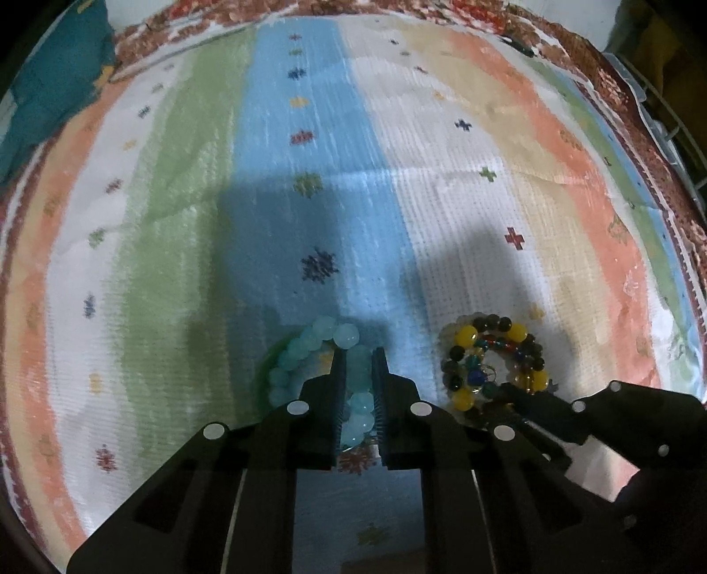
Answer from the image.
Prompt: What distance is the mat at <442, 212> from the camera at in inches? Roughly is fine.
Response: 7

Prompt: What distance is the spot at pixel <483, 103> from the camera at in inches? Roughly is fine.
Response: 9

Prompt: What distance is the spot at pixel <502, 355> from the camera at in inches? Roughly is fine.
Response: 6

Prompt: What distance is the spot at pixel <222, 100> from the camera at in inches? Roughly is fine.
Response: 8

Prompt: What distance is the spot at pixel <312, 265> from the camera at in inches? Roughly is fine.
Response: 6

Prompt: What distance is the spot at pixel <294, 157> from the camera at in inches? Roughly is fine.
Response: 7

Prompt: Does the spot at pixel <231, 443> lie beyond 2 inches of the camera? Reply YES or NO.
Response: YES

